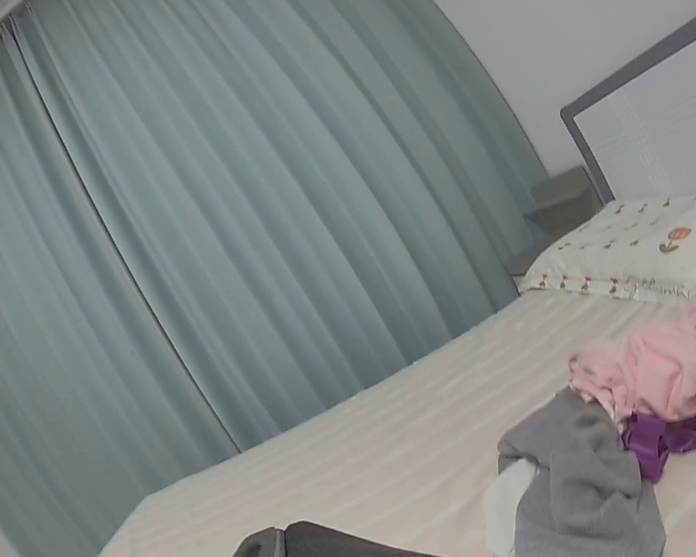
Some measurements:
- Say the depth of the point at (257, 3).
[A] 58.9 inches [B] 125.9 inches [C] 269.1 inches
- [A]
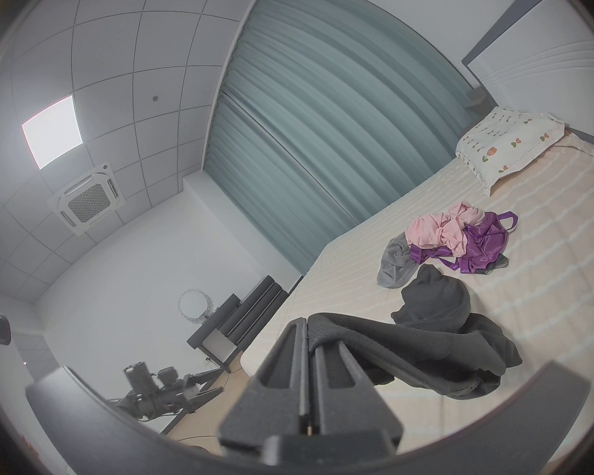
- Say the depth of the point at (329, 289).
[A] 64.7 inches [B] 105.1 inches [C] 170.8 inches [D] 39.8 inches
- [D]
